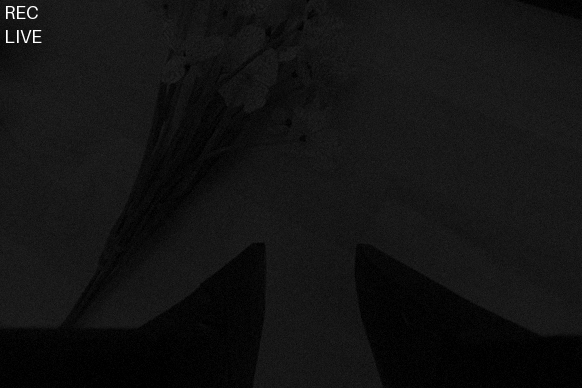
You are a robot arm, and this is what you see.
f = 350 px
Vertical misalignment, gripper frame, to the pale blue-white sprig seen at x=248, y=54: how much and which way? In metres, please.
up by 0.061 m
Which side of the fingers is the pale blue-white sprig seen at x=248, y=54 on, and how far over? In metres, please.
left by 0.026 m
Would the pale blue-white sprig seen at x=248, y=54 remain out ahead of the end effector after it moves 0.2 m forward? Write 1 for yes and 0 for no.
0
